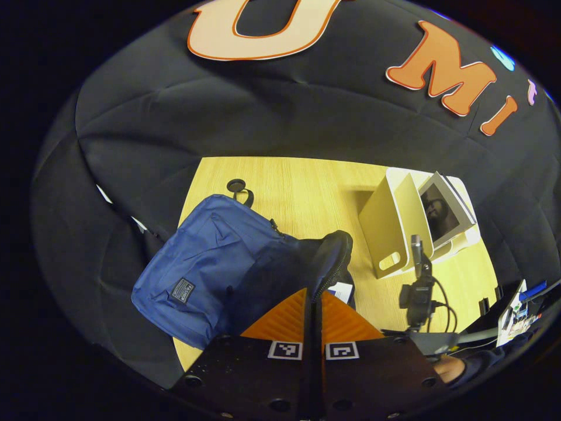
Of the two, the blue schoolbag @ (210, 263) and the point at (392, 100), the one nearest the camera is the blue schoolbag @ (210, 263).
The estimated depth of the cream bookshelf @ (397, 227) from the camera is 13.2 in.
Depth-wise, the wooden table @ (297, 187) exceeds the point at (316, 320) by 18.8 in.
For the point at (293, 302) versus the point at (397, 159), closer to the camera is the point at (293, 302).
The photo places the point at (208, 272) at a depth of 11.5 in.
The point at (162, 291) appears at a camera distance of 9.7 in.
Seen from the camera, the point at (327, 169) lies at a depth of 24.7 in.
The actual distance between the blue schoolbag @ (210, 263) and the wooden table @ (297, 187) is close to 14.6 in.
